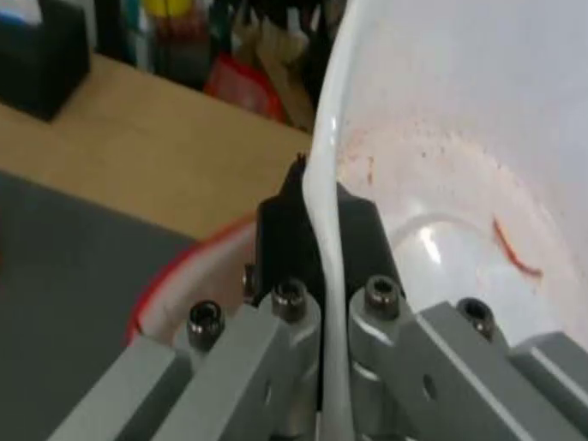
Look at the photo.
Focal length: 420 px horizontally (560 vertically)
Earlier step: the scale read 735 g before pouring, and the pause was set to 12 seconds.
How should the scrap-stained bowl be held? Firmly by its rim, tilting it slowly.
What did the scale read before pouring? 735 g
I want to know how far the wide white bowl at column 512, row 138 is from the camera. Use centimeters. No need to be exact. approximately 23 centimetres
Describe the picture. A robot gripper is at the rim of a white bowl with red scraps inside, with a red-rimmed container below and a wooden surface and blurry clutter behind.
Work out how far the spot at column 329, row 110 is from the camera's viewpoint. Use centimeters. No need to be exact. approximately 12 centimetres
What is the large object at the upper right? It is a white bowl with some small red scraps inside.
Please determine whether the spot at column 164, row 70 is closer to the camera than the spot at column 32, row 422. no
